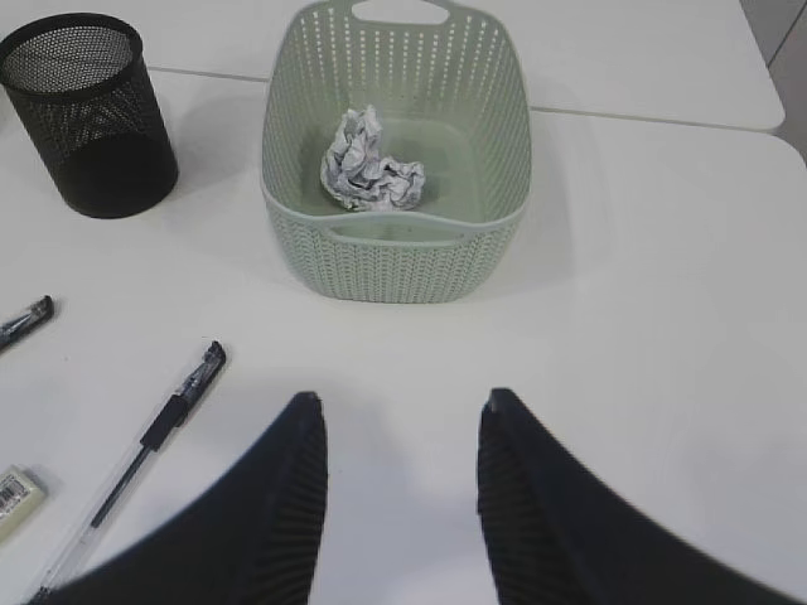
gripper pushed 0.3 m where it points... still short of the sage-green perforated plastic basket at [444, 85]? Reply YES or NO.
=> YES
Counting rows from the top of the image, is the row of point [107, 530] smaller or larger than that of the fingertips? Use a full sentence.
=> The row number is larger for point [107, 530].
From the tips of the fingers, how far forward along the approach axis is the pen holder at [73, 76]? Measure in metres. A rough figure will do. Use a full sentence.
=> The approach depth from the fingertips to the pen holder at [73, 76] is about 0.34 m.
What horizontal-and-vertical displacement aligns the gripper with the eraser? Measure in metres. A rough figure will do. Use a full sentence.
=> Aligning the claw with the eraser in the gripper's frame takes 0.18 m to the left and 0.15 m down.
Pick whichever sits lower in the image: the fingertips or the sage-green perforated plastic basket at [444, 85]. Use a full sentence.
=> The fingertips are lower in the image.
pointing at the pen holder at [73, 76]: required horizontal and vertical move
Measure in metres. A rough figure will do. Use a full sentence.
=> Centering the claw on the pen holder at [73, 76] means moving it 0.21 m to the left and 0.02 m up.
